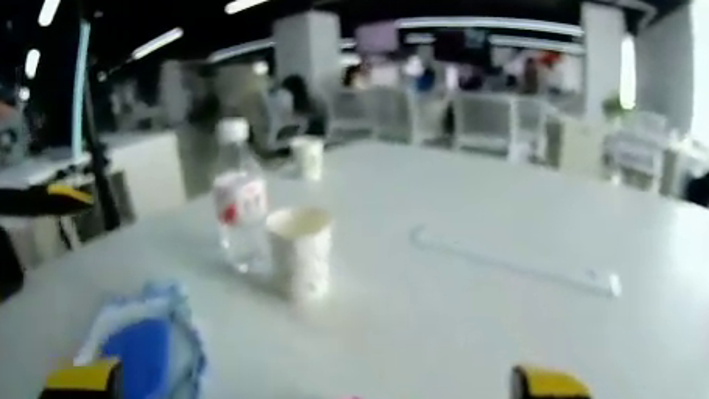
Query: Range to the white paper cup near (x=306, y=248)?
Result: 30.1 cm, roughly.
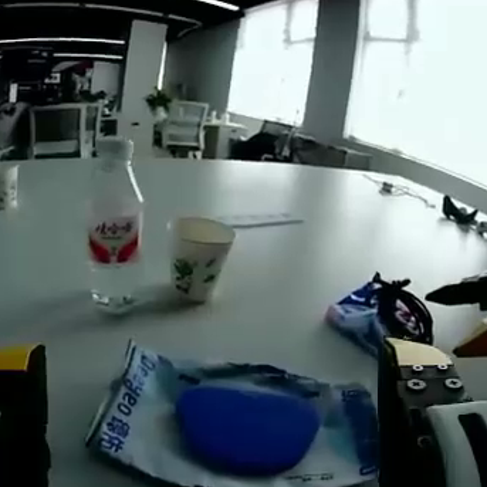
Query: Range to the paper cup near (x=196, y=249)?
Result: 30.1 cm, roughly.
